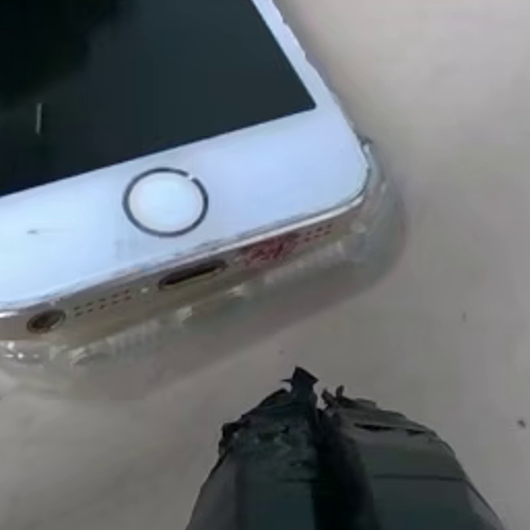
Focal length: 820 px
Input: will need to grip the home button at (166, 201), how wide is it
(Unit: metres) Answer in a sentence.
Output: To fit around the home button at (166, 201), the fingers should spread 0.011 m.
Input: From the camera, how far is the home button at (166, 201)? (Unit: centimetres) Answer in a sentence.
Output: The home button at (166, 201) appears at a camera distance of 10.9 cm.
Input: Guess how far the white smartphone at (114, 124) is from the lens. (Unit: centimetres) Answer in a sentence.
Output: From where the picture was taken, the white smartphone at (114, 124) is about 11.4 cm away.
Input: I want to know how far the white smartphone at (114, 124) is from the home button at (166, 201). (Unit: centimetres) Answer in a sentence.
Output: The distance of the white smartphone at (114, 124) from the home button at (166, 201) is about 1.5 cm.
